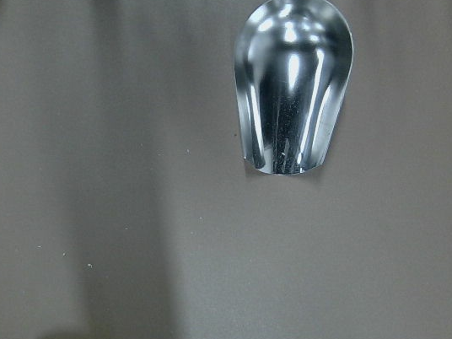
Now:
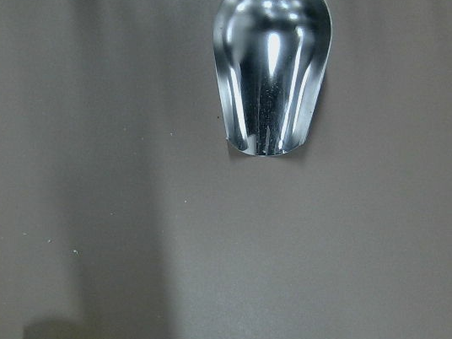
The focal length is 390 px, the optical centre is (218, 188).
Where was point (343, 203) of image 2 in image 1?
[358, 223]
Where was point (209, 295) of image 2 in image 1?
[222, 312]
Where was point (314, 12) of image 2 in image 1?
[336, 34]
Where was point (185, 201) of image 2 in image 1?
[201, 217]
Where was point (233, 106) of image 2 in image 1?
[251, 125]
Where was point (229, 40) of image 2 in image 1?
[250, 59]
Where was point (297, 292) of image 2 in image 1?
[310, 310]
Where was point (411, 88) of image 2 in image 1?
[429, 111]
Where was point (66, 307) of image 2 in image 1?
[79, 320]
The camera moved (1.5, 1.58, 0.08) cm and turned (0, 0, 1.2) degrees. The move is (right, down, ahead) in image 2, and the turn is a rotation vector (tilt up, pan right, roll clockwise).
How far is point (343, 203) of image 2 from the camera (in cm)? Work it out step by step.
Match in image 1: (358, 223)
Lens distortion: small
Without the rotation = (358, 223) rotated by (0, 0, -1.2) degrees = (359, 220)
Disparity in y = 220 - 203 = 17 px
Pixels from centre = 220 - 188 = 32 px
Depth = (focal length * move down - pixels from centre * move ahead) / disparity = (390 * 1.58 - 32 * 0.08) / 17 = (616.2 - 2.56) / 17 = 613.64 / 17 = 36.1 cm
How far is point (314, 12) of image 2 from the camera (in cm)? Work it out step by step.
Match in image 1: (336, 34)
Lens distortion: small
Without the rotation = (336, 34) rotated by (0, 0, -1.2) degrees = (333, 32)
Disparity in y = 32 - 12 = 20 px
Pixels from centre = 32 - 188 = -156 px
Depth = (focal length * move down - pixels from centre * move ahead) / disparity = (390 * 1.58 - (-156) * 0.08) / 20 = (616.2 - (-12.48)) / 20 = 628.68 / 20 = 31.4 cm
